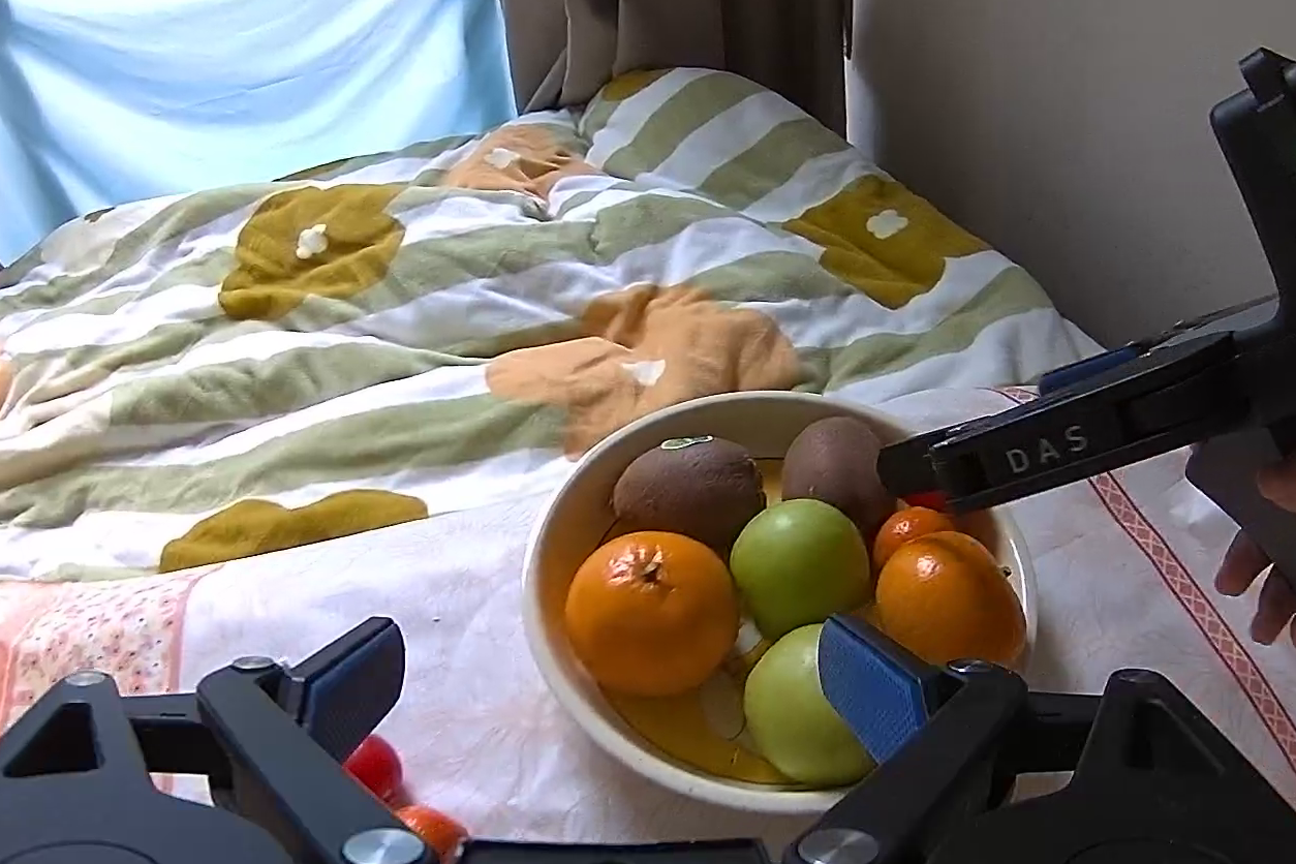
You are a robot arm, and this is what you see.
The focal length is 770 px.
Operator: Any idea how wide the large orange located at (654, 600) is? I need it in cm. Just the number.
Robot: 6.0
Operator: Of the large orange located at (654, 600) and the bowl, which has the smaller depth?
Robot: large orange
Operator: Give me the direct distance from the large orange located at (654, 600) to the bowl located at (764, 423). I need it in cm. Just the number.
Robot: 13.2
